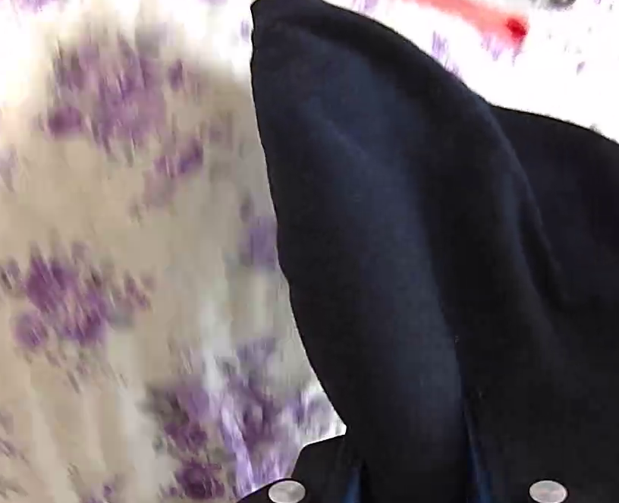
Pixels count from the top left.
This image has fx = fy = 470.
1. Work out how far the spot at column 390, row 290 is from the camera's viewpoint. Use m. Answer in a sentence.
The spot at column 390, row 290 has a depth from the camera of 0.098m.
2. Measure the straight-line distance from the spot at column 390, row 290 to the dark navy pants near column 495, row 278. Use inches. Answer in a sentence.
In the real scene, the spot at column 390, row 290 and the dark navy pants near column 495, row 278 are separated by 1.2in, point to point.
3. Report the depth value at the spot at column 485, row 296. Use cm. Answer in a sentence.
The distance from the camera to the spot at column 485, row 296 is 11.0cm.
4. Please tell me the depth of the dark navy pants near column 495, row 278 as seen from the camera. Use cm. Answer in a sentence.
Measured from the camera, the dark navy pants near column 495, row 278 is 11.0cm away.
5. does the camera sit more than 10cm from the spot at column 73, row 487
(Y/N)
Y
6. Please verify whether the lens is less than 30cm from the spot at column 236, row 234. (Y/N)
Y
